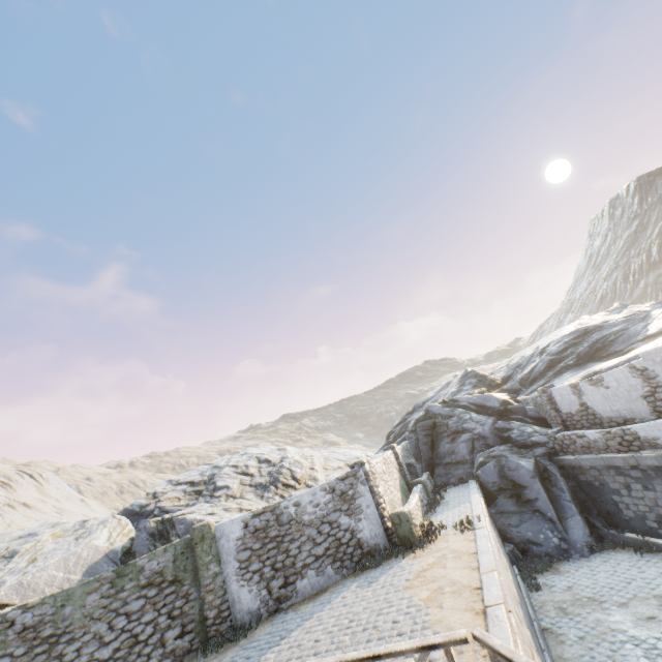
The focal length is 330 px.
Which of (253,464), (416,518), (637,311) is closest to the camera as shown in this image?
(416,518)

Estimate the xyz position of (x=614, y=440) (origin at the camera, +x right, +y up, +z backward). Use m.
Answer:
(11.31, -4.35, -13.19)

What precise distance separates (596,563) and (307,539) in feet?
36.8

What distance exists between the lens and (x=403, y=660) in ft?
19.6

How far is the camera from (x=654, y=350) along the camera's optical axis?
11742 millimetres

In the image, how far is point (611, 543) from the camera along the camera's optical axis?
13.3 m

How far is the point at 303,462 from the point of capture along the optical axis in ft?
69.7

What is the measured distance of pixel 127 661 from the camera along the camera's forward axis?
30.3 feet

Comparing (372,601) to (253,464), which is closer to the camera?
(372,601)

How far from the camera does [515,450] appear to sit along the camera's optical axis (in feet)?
56.9

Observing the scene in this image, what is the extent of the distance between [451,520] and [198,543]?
30.1ft

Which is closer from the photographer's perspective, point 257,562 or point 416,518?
point 257,562

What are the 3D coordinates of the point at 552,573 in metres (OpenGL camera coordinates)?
(8.80, -9.62, -13.12)

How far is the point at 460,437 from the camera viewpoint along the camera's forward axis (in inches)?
760

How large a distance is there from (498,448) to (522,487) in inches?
81.9

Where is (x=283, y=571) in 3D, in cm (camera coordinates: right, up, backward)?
(-155, -790, -1087)

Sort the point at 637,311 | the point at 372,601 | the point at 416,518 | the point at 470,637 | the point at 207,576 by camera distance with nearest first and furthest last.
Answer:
the point at 470,637, the point at 372,601, the point at 207,576, the point at 416,518, the point at 637,311

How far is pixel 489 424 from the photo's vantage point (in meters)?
18.8

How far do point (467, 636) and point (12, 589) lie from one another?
14.6 metres

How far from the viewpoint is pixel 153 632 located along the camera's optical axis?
378 inches

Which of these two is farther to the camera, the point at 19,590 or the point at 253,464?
the point at 253,464

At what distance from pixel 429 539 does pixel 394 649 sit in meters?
7.95

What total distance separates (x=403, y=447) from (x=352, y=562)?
36.3 feet
